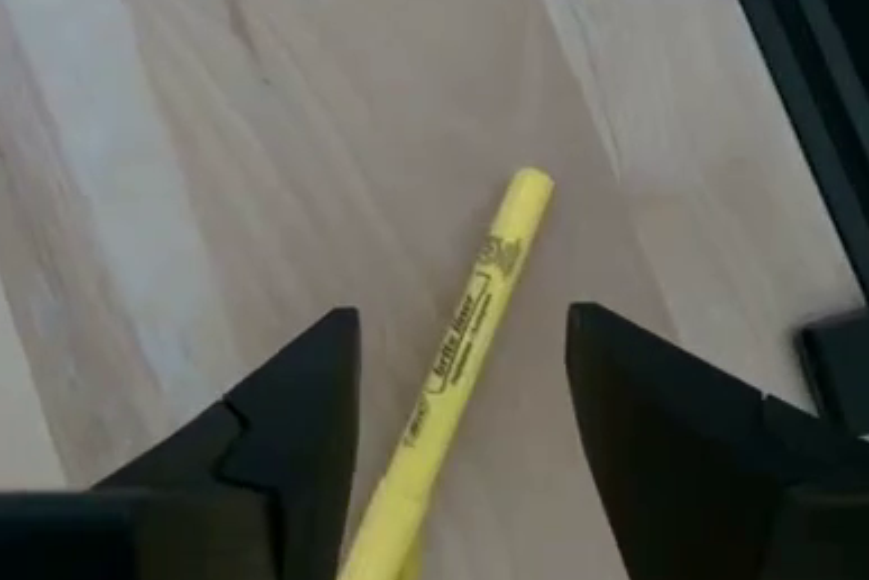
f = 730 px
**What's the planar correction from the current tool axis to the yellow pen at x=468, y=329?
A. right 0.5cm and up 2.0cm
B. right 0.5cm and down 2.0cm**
B. right 0.5cm and down 2.0cm

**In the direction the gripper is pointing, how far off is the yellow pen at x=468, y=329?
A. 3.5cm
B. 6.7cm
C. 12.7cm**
A. 3.5cm

